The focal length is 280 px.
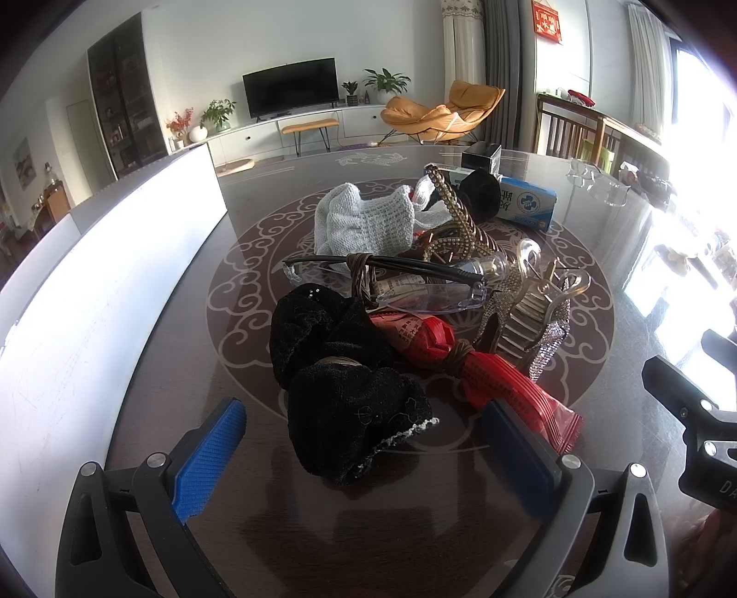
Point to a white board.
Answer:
(106, 285)

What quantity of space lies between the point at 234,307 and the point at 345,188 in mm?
116

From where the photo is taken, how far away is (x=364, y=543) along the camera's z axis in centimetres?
9.4

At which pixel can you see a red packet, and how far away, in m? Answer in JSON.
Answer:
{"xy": [502, 382], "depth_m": 0.114}

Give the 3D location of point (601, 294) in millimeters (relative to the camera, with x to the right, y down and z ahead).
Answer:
(203, -23, 176)

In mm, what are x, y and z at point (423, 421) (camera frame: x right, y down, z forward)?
(21, 34, 93)

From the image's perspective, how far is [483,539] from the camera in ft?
0.287

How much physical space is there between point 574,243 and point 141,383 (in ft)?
1.327

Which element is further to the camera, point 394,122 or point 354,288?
point 394,122

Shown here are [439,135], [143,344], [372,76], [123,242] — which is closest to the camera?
[123,242]

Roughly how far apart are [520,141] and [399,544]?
2.829m

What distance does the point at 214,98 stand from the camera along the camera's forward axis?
1.914 metres

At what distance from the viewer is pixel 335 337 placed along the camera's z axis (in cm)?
13.3

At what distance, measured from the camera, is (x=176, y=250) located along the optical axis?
0.730 feet

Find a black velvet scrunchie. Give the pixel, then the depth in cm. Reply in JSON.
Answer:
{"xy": [350, 396], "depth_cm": 9.3}

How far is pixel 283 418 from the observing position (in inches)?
5.42

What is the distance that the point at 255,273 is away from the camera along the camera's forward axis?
22.2 centimetres

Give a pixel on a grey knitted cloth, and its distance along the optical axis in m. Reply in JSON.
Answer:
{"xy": [364, 221], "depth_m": 0.184}

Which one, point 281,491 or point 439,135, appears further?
point 439,135

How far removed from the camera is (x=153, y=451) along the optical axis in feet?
0.404
